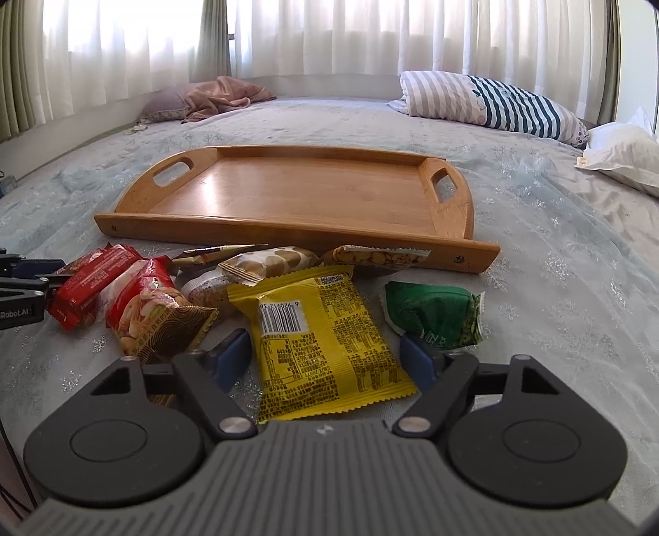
1. For this image, is the purple cushion at column 167, row 105 less than 1.5 m away from the camera?
Yes
2. Using depth, how far is the spot at pixel column 331, row 73 from the red nut bag at column 152, row 309 (m)? Use a full sentence.
Measured point to point, the spot at pixel column 331, row 73 and the red nut bag at column 152, row 309 are 1.678 m apart.
3. Which one is more distant from the lens: the red nut bag at column 152, row 309 or the spot at pixel column 265, row 199? Use a full sentence.
Of the pair the red nut bag at column 152, row 309 and the spot at pixel column 265, row 199, the one farther out is the spot at pixel column 265, row 199.
4. Need depth of the spot at pixel column 331, row 73 from the camera. Give it in m. Use a full sentence.
Looking through the camera, the spot at pixel column 331, row 73 is about 1.430 m away.
5. Depth of the empty wooden tray at column 297, row 193 from the viewer (m)? Use a full sentence.
The camera is separated from the empty wooden tray at column 297, row 193 by 0.317 m.
6. Quick sanity check: the green packet at column 433, row 313 more than 0.2 m out from the camera?
No
